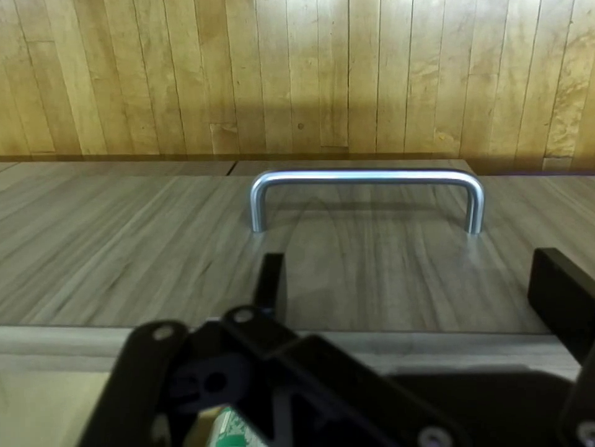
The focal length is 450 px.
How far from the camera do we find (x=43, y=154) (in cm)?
103.7

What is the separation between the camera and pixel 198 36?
2.972 ft

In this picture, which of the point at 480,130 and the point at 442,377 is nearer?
the point at 442,377

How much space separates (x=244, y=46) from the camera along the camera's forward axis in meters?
0.907

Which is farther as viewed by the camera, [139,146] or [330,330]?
[139,146]

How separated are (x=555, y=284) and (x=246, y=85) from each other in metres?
0.872

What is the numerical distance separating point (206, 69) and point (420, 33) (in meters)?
0.430

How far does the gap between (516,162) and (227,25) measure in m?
0.653

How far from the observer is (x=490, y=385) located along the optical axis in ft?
0.300

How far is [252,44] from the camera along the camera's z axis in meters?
0.904

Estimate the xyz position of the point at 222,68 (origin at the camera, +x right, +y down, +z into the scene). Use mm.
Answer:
(-150, -313, 928)

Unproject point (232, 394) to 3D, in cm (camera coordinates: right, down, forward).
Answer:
(-1.7, 4.4, 11.8)

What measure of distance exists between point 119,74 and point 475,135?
0.741 metres

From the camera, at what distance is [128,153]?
1017mm

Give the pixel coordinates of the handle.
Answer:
(367, 177)

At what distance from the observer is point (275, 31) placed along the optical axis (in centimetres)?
89.1

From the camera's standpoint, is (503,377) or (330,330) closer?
(503,377)

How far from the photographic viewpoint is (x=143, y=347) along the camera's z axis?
0.341 feet
